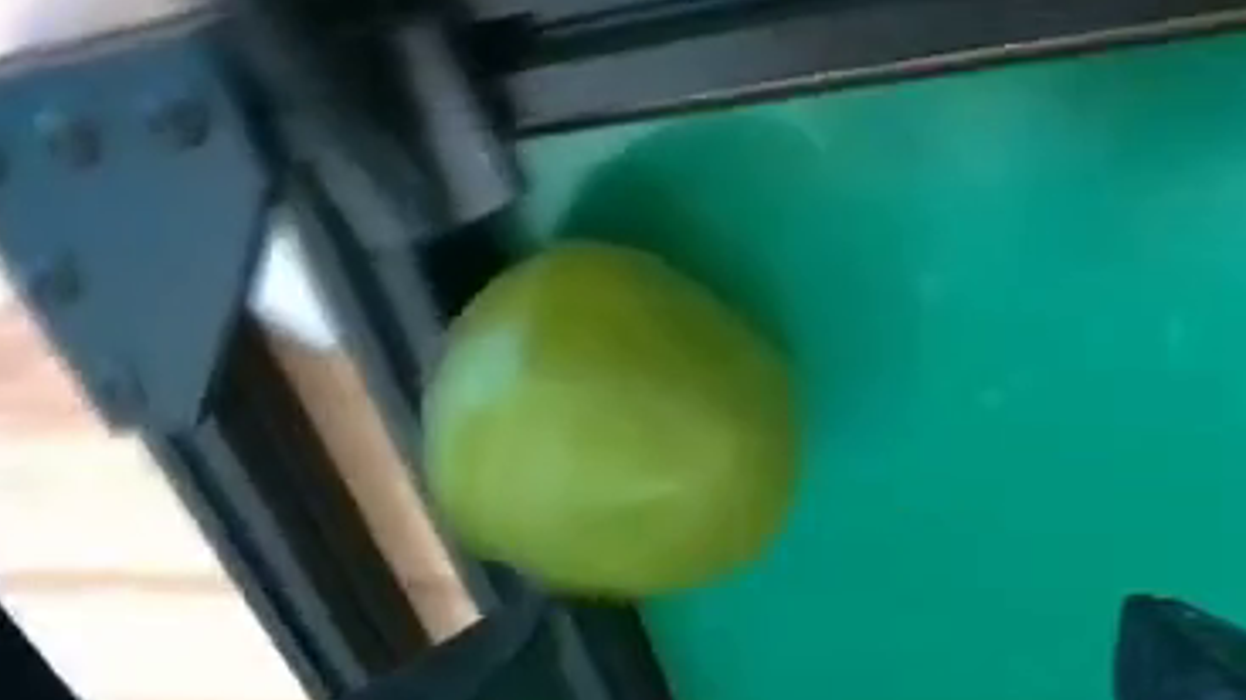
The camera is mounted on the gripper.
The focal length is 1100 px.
the small round yellow-green fruit at (609, 402) width (real): 1.9 inches
the small round yellow-green fruit at (609, 402) depth: 5.4 inches
